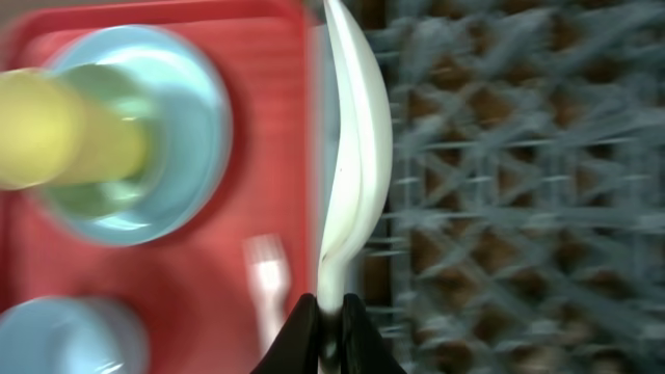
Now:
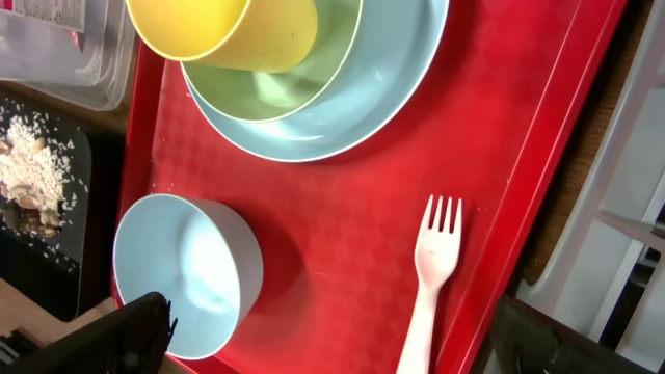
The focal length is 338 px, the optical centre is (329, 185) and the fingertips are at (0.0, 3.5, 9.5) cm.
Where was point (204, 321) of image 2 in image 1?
out of view
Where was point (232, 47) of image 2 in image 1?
[69, 170]
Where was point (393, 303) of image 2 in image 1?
[247, 330]
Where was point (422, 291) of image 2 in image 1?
[265, 309]
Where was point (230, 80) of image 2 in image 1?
[83, 192]
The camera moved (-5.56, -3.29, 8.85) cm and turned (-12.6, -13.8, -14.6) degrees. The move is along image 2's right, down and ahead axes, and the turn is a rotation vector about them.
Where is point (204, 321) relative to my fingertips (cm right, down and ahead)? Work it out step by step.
Same point in image 1: out of view, so can't triangulate
Depth by eye ≈ 27.0 cm
Right of the camera = (x - centre x) × depth / focal length = (204 - 329) × 27.0 / 338 = -10.0 cm
Down from the camera = (y - centre y) × depth / focal length = (321 - 185) × 27.0 / 338 = 10.9 cm
Offset = (right, down, depth) - fingertips = (-10.0, 10.9, 27.0) - (0.0, 3.5, 9.5) = (-10.0, 7.4, 17.5) cm
Would closing now pinch that exact spot? no
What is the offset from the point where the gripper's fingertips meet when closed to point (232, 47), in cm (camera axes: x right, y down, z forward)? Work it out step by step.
Same point in image 1: (69, 170)
Lens distortion: small
Corrected for the turn = (69, 170) rotated by (12.6, 13.8, 14.6) degrees = (190, 51)
Parallax in x = 190 - 232 = -42 px
Pixels from centre = 190 - 329 = -139 px
Depth = (focal length × move right - pixels from centre × move ahead) / parallax = (338 × (-5.56) - (-139) × 8.85) / (-42) = (-1879.28 - (-1230.15)) / (-42) = -649.13 / (-42) = 15.5 cm
Right of the camera = (x - centre x) × depth / focal length = (232 - 329) × 15.5 / 338 = -4.4 cm
Down from the camera = (y - centre y) × depth / focal length = (47 - 185) × 15.5 / 338 = -6.3 cm
Offset = (right, down, depth) - fingertips = (-4.4, -6.3, 15.5) - (0.0, 3.5, 9.5) = (-4.4, -9.8, 6.0) cm
Would closing now pinch that exact spot? no
